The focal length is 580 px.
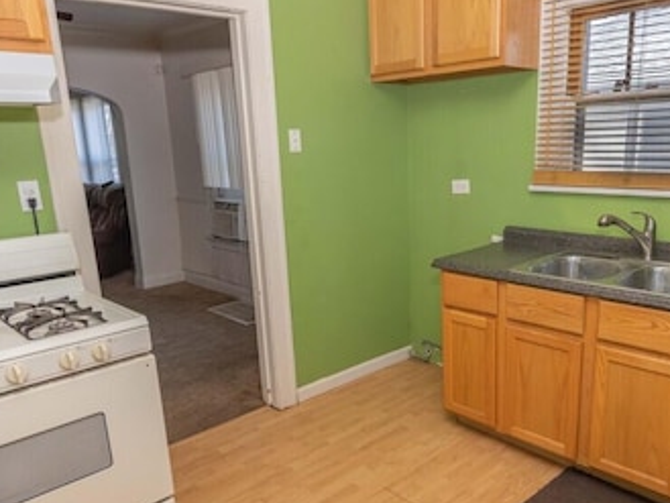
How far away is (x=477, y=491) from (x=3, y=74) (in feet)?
7.30

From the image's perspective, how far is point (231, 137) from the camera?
5132 millimetres

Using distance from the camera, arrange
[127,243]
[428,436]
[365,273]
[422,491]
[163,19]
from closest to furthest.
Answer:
[422,491]
[428,436]
[365,273]
[163,19]
[127,243]

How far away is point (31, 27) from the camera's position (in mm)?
1913

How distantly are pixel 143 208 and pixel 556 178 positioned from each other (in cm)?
433

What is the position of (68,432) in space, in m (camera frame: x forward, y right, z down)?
(1.77, -0.77, 0.54)

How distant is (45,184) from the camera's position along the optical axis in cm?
234

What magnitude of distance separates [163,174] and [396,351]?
3470 mm

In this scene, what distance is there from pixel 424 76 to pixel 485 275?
3.74 feet

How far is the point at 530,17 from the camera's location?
2.72m

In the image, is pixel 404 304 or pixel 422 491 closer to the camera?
pixel 422 491

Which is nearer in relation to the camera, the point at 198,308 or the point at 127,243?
the point at 198,308

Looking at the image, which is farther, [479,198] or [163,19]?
[163,19]

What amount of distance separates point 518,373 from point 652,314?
674 millimetres

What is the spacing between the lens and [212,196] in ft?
18.3

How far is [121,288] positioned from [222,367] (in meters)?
2.69

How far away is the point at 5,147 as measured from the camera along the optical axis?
225 cm

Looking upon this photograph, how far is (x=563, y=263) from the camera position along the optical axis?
2632mm

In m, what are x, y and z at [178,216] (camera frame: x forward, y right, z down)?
(6.23, -1.58, -0.33)

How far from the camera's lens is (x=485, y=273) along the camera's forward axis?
2.49m

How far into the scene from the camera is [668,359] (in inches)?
76.5

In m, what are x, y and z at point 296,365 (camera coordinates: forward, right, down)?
(3.23, -0.20, 0.64)

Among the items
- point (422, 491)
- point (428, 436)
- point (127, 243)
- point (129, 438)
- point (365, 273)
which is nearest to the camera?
point (129, 438)
